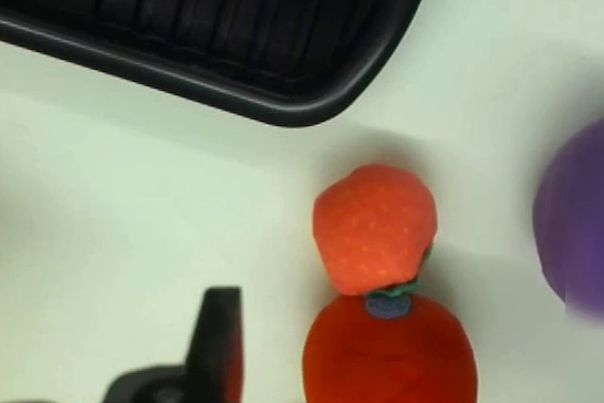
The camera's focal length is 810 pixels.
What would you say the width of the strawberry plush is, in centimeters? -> approx. 5.5 centimeters
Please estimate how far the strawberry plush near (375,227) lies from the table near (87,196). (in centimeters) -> approx. 14.4 centimeters
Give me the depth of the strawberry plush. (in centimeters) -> approx. 34.1 centimeters
